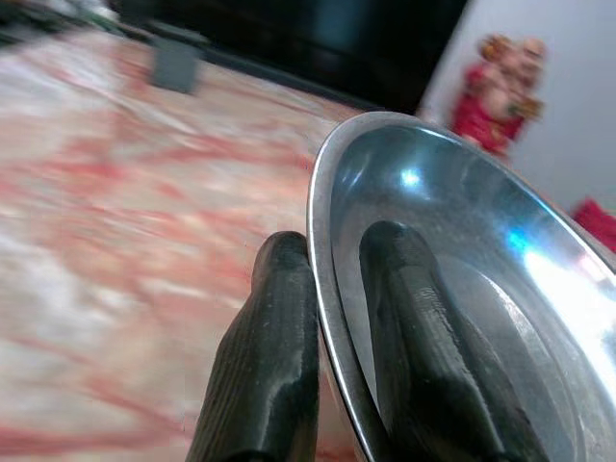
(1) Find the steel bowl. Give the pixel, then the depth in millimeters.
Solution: (x=462, y=290), 176 mm
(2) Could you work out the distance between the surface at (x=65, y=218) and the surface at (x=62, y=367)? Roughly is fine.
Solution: 120 mm
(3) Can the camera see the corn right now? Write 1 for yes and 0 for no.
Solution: 0
